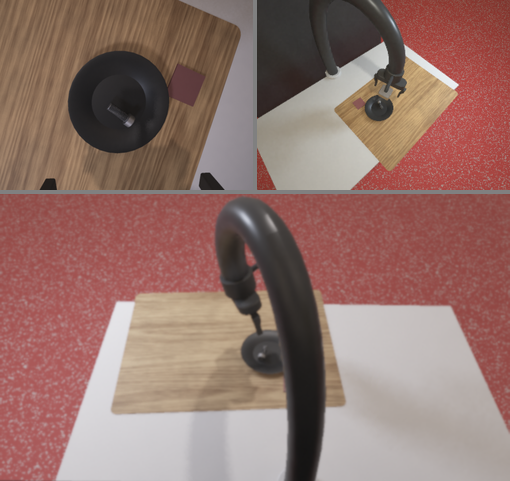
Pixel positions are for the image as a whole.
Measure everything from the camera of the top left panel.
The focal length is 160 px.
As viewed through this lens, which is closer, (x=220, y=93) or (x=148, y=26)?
(x=148, y=26)

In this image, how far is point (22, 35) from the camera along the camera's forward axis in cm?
21.3

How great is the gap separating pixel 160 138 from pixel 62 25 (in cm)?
22.9

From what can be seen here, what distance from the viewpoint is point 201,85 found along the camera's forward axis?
0.280 metres

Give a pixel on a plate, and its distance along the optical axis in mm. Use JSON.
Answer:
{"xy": [125, 92], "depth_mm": 250}

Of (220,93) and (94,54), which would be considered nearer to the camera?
(94,54)

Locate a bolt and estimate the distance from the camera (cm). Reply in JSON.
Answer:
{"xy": [122, 115], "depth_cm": 23.8}

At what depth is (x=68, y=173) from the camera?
0.800 ft

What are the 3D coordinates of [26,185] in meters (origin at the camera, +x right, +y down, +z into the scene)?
(-0.148, 0.134, 0.231)

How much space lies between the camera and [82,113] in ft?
0.757

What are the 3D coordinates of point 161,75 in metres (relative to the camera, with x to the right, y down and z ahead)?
(0.051, -0.029, 0.249)

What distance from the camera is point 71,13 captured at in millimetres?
226

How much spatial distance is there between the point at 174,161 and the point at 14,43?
0.304m

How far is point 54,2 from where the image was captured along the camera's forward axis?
22.0 cm

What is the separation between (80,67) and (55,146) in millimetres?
123

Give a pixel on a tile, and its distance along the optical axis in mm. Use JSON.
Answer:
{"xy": [185, 85], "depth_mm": 273}

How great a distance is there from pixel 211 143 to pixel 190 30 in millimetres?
193

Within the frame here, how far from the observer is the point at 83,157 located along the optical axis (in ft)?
0.811

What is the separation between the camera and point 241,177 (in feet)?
1.049
